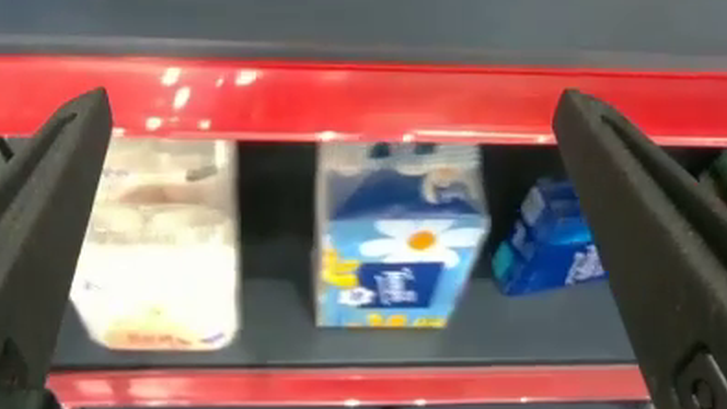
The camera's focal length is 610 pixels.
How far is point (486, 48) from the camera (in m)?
0.309
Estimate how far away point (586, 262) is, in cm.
63.6
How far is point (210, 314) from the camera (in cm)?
58.1
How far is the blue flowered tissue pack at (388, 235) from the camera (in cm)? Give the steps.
Physical span ~ 14.0 cm
Endpoints: (319, 235), (484, 235)
Span in pixels = 484 - 319 = 165 px
Distance from the camera = focal length * physical span / span in pixels = 610 * 14.0 / 165 = 51.8 cm
